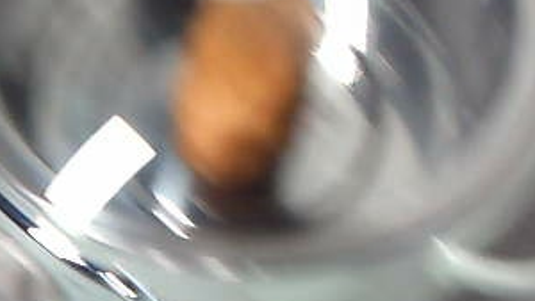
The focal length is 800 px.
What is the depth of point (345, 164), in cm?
38.4
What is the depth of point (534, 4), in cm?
29.9
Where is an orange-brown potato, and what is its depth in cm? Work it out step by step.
Location: (238, 88)
Edge pixels: (179, 76), (298, 98)
Size in pixels = √((298 − 179)² + (98 − 76)²) = 121 px
Real size ≈ 5.0 cm
Depth = focal length × real size ÷ size in pixels = 800 × 5.0 ÷ 121 = 33.1 cm
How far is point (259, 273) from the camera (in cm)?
26.0
